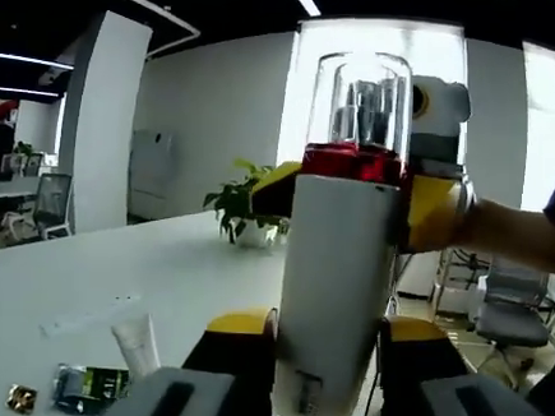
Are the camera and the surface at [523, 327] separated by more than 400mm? Yes.
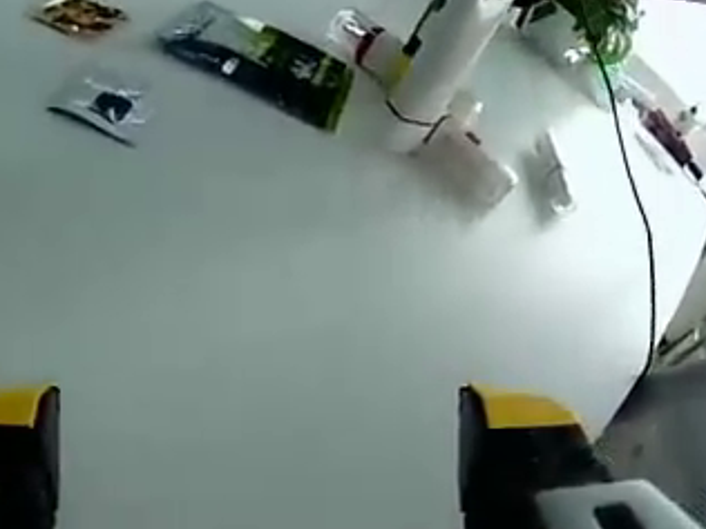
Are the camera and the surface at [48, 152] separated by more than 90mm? Yes.
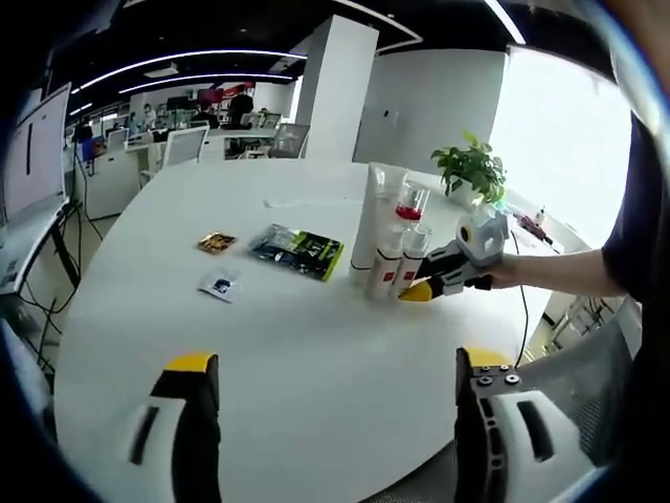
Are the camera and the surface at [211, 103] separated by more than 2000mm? Yes.
